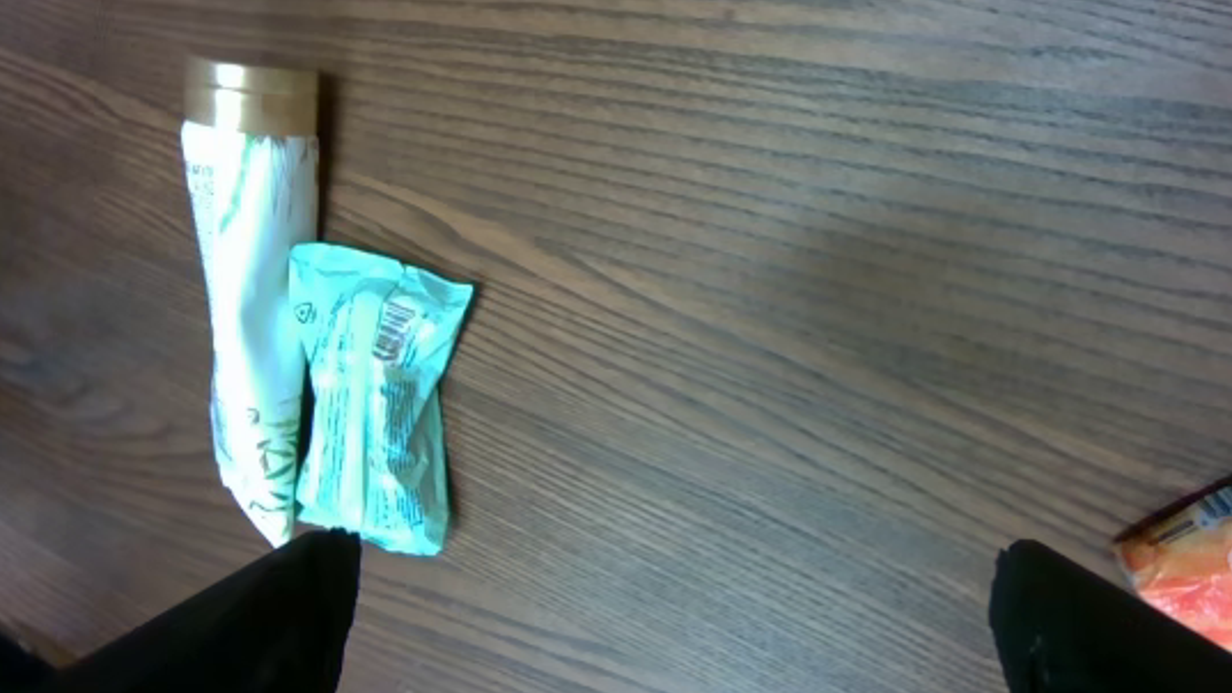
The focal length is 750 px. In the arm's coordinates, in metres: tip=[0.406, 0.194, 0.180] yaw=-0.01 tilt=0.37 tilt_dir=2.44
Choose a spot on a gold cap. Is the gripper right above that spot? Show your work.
Gold cap: pixel (255, 99)
Spot straight below the gripper: (825, 304)
Offset right in the image ≈ -0.214 m
Offset up in the image ≈ 0.073 m
Image right, in the arm's axes = (cos(yaw), sin(yaw)) = (cos(-0.01), sin(-0.01)) = (1.000, -0.010)
Image up, in the arm's axes = (-sin(yaw), cos(yaw)) = (0.010, 1.000)
Move = offset right × image right + offset up × image up = -0.214 × (1.000, -0.010) + 0.073 × (0.010, 1.000) = (-0.213, 0.075) m
Goal = tip + move = (0.406, 0.194) + (-0.213, 0.075) = (0.193, 0.269) m
Length of the move = √((-0.213)² + 0.075²) = 0.226 m
Lined up (within 0.02 m)? 0.226 ≥ 0.02, so no
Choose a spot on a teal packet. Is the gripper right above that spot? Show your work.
Teal packet: pixel (377, 308)
Spot straight below the gripper: (825, 304)
Offset right in the image ≈ -0.175 m
Offset up in the image ≈ -0.009 m
Image right, in the arm's axes = (cos(yaw), sin(yaw)) = (cos(-0.01), sin(-0.01)) = (1.000, -0.010)
Image up, in the arm's axes = (-sin(yaw), cos(yaw)) = (0.010, 1.000)
Move = offset right × image right + offset up × image up = -0.175 × (1.000, -0.010) + (-0.009) × (0.010, 1.000) = (-0.175, -0.007) m
Goal = tip + move = (0.406, 0.194) + (-0.175, -0.007) = (0.231, 0.187) m
Length of the move = √((-0.175)² + (-0.007)²) = 0.175 m
Lined up (within 0.02 m)? 0.175 ≥ 0.02, so no
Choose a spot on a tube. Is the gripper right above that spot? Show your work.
Tube: pixel (251, 145)
Spot straight below the gripper: (825, 304)
Offset right in the image ≈ -0.216 m
Offset up in the image ≈ 0.056 m
Image right, in the arm's axes = (cos(yaw), sin(yaw)) = (cos(-0.01), sin(-0.01)) = (1.000, -0.010)
Image up, in the arm's axes = (-sin(yaw), cos(yaw)) = (0.010, 1.000)
Move = offset right × image right + offset up × image up = -0.216 × (1.000, -0.010) + 0.056 × (0.010, 1.000) = (-0.215, 0.058) m
Goal = tip + move = (0.406, 0.194) + (-0.215, 0.058) = (0.191, 0.252) m
Length of the move = √((-0.215)² + 0.058²) = 0.223 m
Lined up (within 0.02 m)? 0.223 ≥ 0.02, so no
